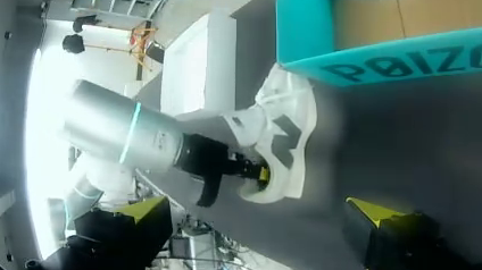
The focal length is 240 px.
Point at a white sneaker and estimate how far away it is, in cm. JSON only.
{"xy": [276, 126], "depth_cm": 43.8}
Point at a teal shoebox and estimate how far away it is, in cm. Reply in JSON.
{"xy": [309, 50], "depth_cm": 36.7}
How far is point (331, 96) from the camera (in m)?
0.436
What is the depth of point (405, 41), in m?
0.193
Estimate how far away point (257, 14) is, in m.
0.619
